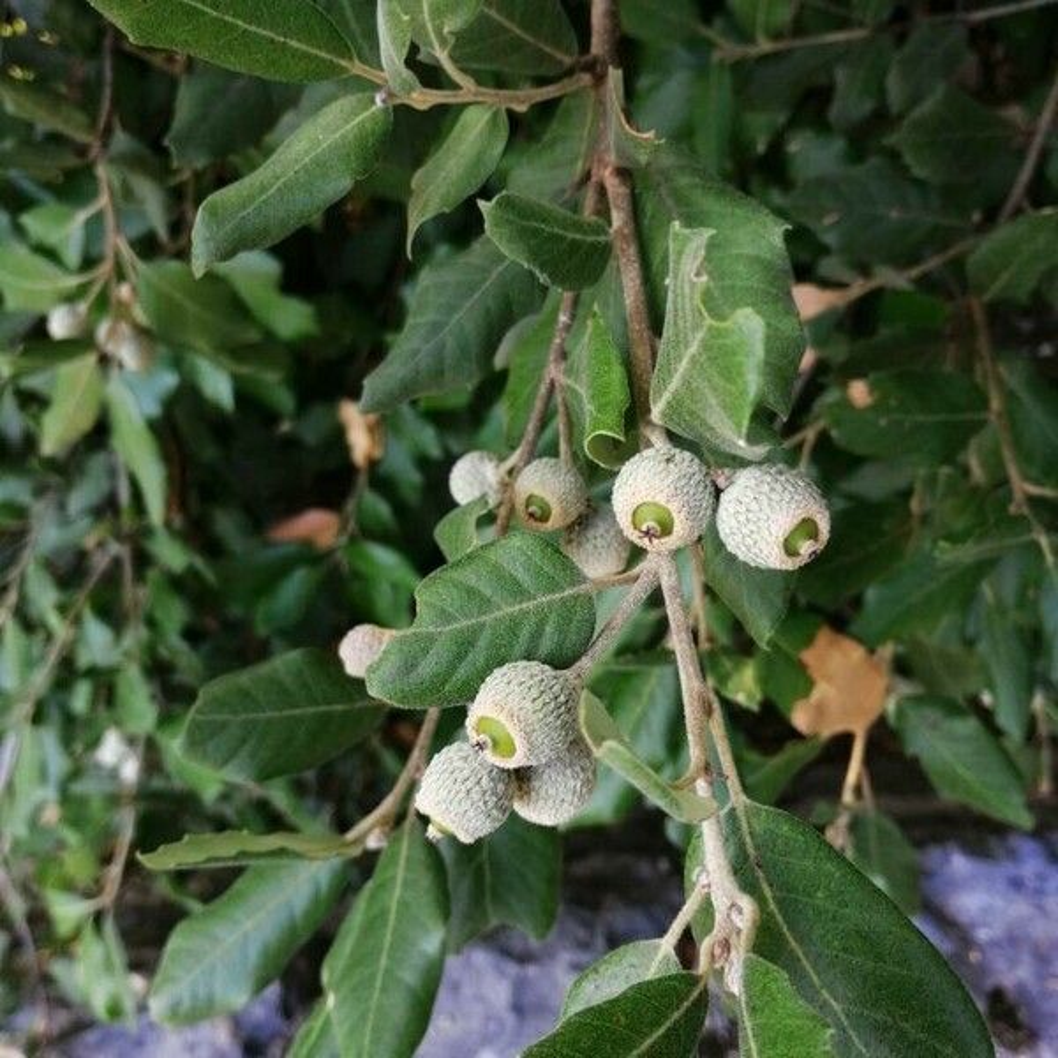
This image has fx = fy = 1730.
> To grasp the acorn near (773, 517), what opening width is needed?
13 millimetres
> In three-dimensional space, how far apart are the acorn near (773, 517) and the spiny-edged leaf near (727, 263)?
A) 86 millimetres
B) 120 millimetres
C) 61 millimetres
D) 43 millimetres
D
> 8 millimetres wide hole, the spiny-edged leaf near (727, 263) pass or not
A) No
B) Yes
A
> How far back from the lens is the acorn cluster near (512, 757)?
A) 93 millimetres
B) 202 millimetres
B
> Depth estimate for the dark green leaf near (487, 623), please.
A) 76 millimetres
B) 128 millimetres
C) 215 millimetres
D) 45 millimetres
C
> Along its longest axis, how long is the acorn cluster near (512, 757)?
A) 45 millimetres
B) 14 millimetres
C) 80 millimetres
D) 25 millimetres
D
